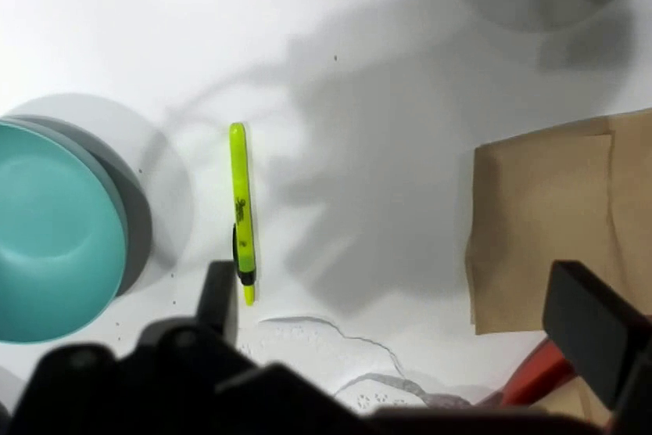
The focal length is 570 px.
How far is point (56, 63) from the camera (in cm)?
42.9
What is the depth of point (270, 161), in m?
0.465
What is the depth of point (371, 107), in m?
0.450
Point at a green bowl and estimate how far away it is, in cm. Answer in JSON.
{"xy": [5, 225], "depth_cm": 47.3}
